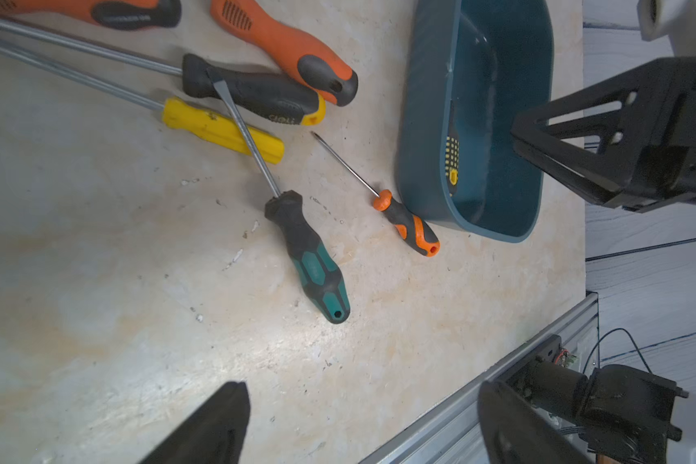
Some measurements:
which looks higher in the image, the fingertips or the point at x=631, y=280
The point at x=631, y=280
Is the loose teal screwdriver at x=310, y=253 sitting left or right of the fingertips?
Left
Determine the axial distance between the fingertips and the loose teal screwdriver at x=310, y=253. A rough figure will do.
0.10 m
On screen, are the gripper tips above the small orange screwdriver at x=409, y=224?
No
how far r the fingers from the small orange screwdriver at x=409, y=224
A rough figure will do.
0.17 m
